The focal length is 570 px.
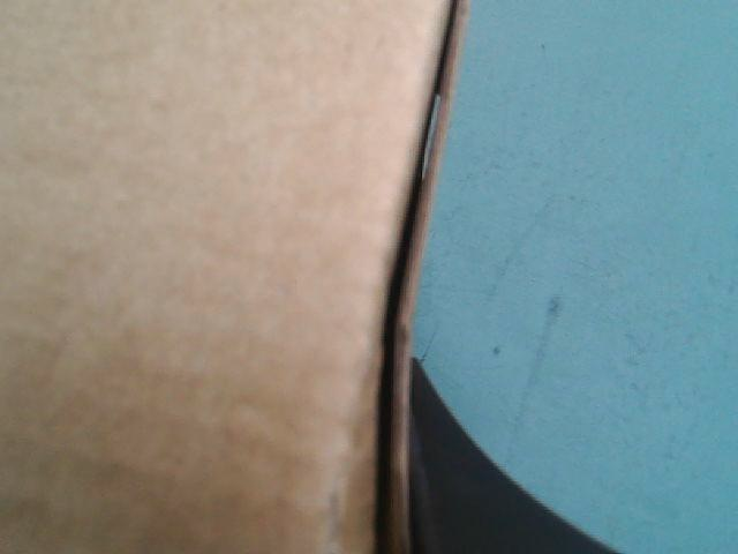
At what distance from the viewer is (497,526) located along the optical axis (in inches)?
2.55

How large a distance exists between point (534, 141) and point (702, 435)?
0.168m

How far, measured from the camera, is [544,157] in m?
0.308

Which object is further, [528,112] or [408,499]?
[528,112]

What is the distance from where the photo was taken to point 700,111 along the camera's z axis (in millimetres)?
314

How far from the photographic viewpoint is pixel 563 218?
11.84 inches

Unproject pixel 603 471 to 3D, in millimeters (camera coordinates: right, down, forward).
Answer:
(112, 105, 274)

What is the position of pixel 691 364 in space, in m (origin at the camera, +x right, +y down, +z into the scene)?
(0.160, 0.056, 0.284)

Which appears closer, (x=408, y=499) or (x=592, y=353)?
(x=408, y=499)

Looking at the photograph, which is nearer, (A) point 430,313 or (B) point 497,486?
(B) point 497,486

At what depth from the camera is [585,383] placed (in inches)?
11.12

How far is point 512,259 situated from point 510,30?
13.2 centimetres

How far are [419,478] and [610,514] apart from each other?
240 mm

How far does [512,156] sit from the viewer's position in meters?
0.308

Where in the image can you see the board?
(197, 278)

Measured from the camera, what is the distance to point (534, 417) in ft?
0.916

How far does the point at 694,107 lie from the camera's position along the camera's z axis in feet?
1.030
